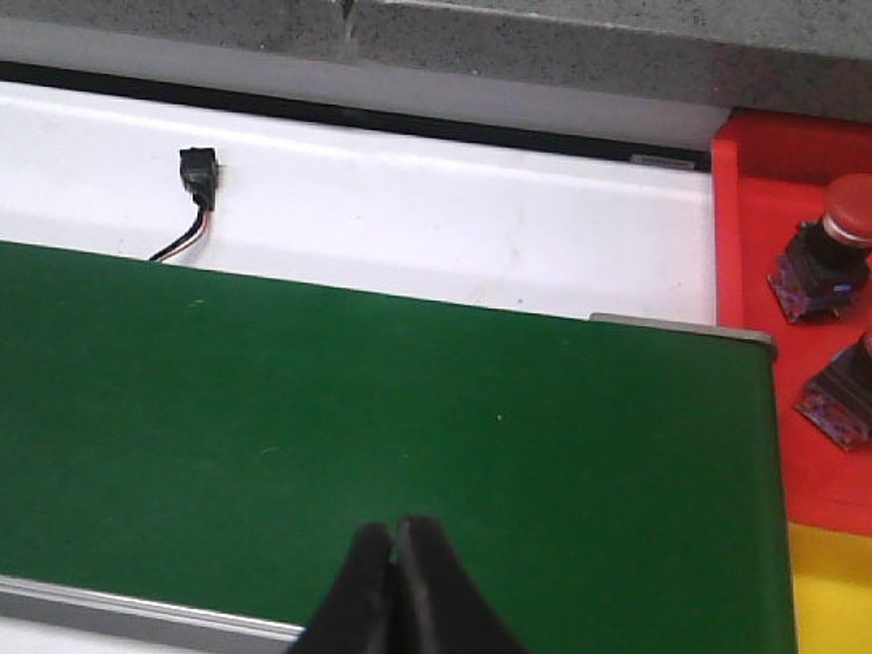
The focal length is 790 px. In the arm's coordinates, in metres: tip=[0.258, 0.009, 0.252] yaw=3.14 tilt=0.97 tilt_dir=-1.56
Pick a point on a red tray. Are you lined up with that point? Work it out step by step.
Red tray: pixel (774, 161)
Where the gripper would land, going straight down: below the image
Gap right in the image ≈ 0.211 m
Gap up in the image ≈ 0.318 m
Image right, in the arm's axes = (cos(yaw), sin(yaw)) = (cos(3.14), sin(3.14)) = (-1.000, 0.002)
Image up, in the arm's axes = (-sin(yaw), cos(yaw)) = (-0.002, -1.000)
Move = gap right × image right + gap up × image up = 0.211 × (-1.000, 0.002) + 0.318 × (-0.002, -1.000) = (-0.212, -0.318) m
New position = tip + move = (0.258, 0.009) + (-0.212, -0.318) = (0.046, -0.309) m
Length of the move = √((-0.212)² + (-0.318)²) = 0.382 m
Lined up (within 0.02 m)? 0.382 ≥ 0.02, so no
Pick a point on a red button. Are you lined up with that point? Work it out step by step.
Red button: pixel (867, 204)
Where the gripper would land, going straight down: below the image
Gap right in the image ≈ 0.208 m
Gap up in the image ≈ 0.224 m
Image right, in the arm's axes = (cos(yaw), sin(yaw)) = (cos(3.14), sin(3.14)) = (-1.000, 0.002)
Image up, in the arm's axes = (-sin(yaw), cos(yaw)) = (-0.002, -1.000)
Move = gap right × image right + gap up × image up = 0.208 × (-1.000, 0.002) + 0.224 × (-0.002, -1.000) = (-0.208, -0.224) m
New position = tip + move = (0.258, 0.009) + (-0.208, -0.224) = (0.050, -0.215) m
Length of the move = √((-0.208)² + (-0.224)²) = 0.306 m
Lined up (within 0.02 m)? 0.306 ≥ 0.02, so no
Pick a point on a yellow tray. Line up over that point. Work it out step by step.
Yellow tray: pixel (853, 579)
Where the gripper would land, going straight down: below the image
Gap right in the image ≈ 0.186 m
Gap up in the image ≈ 0.080 m
Image right, in the arm's axes = (cos(yaw), sin(yaw)) = (cos(3.14), sin(3.14)) = (-1.000, 0.002)
Image up, in the arm's axes = (-sin(yaw), cos(yaw)) = (-0.002, -1.000)
Move = gap right × image right + gap up × image up = 0.186 × (-1.000, 0.002) + 0.080 × (-0.002, -1.000) = (-0.186, -0.080) m
New position = tip + move = (0.258, 0.009) + (-0.186, -0.080) = (0.072, -0.071) m
Length of the move = √((-0.186)² + (-0.080)²) = 0.202 m
Lined up to begin with (within 0.02 m)? 0.202 ≥ 0.02, so no
